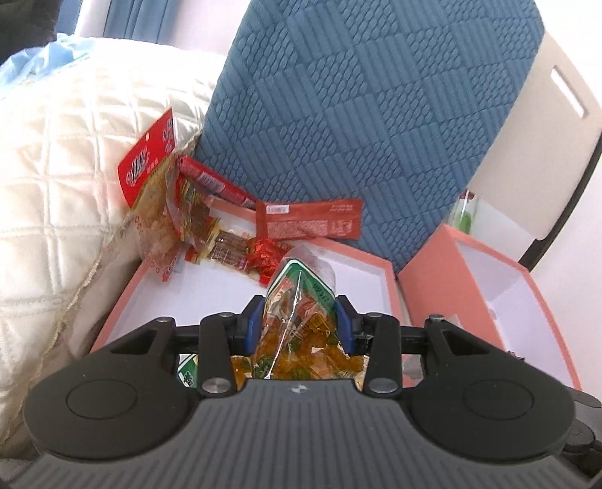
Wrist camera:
nearest to cam (the point at (113, 443)|the point at (116, 34)) ... point at (113, 443)
estimated depth of the point at (131, 107) (cm) ... 24.6
distance from camera to the point at (387, 310) (cm) ... 38.4
how much farther the point at (497, 268) is than the point at (429, 357) (cm) ... 35.8
depth at the point at (295, 129) (cm) ... 33.4
dist the point at (387, 310) to the point at (295, 129) (cm) ... 27.3
